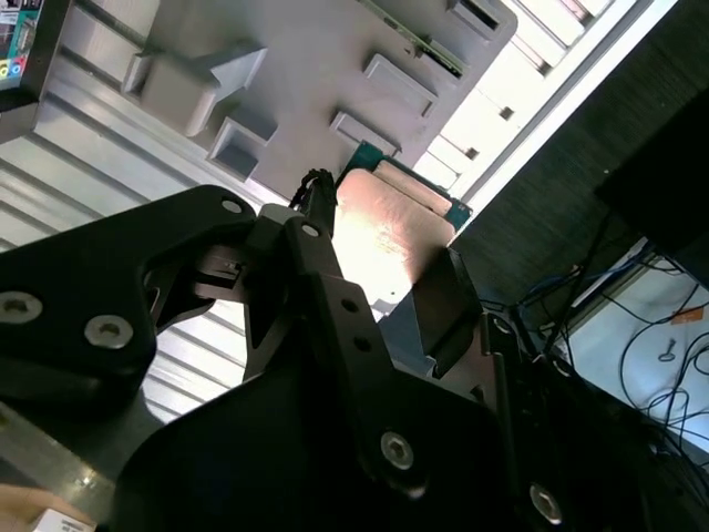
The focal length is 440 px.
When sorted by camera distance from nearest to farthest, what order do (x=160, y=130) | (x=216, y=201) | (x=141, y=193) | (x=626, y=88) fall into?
(x=216, y=201) → (x=160, y=130) → (x=141, y=193) → (x=626, y=88)

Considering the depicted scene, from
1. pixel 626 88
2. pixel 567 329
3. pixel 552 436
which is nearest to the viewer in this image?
pixel 552 436

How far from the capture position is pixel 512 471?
0.072 m

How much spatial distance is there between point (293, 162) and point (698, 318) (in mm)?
1420

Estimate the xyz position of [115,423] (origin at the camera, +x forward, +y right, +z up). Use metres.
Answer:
(0.064, -0.035, -0.024)

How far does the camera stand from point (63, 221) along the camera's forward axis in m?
0.397

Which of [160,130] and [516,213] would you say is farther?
[516,213]

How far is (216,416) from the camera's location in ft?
0.212

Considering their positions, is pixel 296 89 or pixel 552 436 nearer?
pixel 552 436

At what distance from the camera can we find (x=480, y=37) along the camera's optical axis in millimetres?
306

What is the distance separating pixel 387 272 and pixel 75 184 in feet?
1.120

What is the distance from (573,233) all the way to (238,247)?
1.362 meters

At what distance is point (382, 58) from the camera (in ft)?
1.003

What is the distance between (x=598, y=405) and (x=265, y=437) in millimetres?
82

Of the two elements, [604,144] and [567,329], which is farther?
[567,329]

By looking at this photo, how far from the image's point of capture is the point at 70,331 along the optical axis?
6.3cm

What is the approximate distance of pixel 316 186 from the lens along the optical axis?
141 mm

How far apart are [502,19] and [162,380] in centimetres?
47.7

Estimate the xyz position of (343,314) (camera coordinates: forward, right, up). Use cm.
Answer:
(8.5, -0.2, -1.0)

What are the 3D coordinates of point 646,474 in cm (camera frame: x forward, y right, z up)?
(8.7, 5.9, -4.3)

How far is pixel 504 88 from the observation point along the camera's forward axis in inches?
12.99

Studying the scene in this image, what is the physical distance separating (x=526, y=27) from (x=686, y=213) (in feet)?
2.883

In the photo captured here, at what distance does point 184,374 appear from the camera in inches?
19.24
